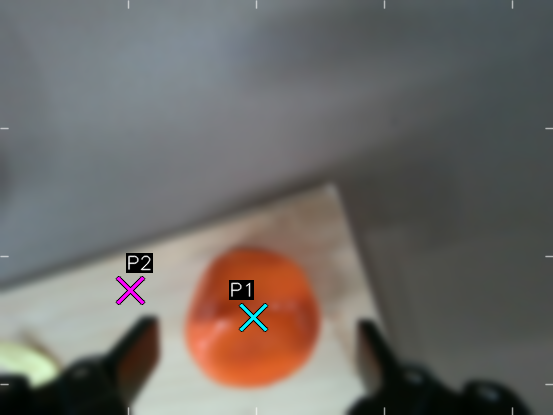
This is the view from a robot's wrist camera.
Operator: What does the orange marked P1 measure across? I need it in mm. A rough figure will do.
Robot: I'd estimate 71 millimeters.
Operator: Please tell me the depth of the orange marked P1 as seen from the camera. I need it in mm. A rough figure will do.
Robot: That's 161 millimeters.
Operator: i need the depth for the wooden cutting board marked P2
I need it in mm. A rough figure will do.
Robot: That's 230 millimeters.
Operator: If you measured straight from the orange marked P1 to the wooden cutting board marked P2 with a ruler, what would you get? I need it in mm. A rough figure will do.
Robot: Estimated: 114 millimeters.
